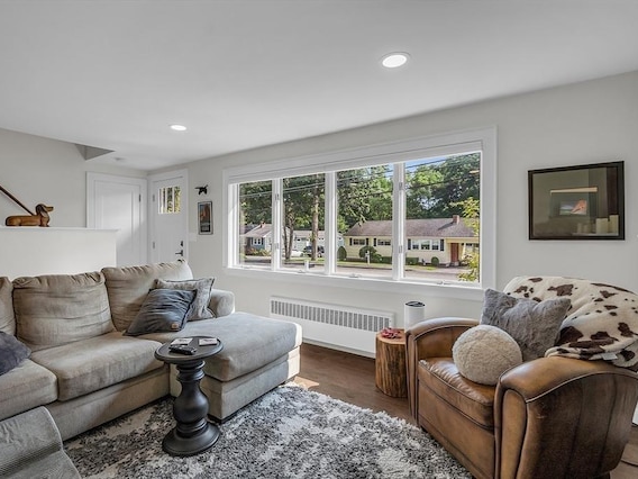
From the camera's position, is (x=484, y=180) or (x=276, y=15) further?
(x=484, y=180)

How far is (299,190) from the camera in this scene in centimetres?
390

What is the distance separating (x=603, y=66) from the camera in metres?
2.11

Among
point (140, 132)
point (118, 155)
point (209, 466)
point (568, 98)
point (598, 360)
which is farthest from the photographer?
point (118, 155)

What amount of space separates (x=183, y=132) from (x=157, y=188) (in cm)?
222

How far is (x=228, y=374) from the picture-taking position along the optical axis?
2068 mm

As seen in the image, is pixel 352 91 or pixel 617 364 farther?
pixel 352 91

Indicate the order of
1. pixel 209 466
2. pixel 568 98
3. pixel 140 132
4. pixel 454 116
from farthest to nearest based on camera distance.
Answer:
pixel 140 132
pixel 454 116
pixel 568 98
pixel 209 466

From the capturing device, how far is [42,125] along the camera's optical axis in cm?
323

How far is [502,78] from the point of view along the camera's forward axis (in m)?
2.26

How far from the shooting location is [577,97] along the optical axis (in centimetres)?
233

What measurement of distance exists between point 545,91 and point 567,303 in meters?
1.62

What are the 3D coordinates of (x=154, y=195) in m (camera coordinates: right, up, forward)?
(-2.59, 0.70, 5.34)

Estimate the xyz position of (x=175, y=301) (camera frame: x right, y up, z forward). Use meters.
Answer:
(-1.13, -0.49, 2.67)

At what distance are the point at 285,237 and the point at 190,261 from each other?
5.59ft

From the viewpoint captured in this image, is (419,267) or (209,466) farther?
(419,267)

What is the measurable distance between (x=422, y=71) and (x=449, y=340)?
171 cm

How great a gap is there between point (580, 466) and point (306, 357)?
7.55ft

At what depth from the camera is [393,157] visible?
10.3ft

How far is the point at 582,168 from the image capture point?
2.30 metres

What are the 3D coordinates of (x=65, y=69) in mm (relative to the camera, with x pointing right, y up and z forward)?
(-1602, 1077, 2141)

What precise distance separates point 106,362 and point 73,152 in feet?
12.2

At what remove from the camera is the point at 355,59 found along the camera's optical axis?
2.01 meters
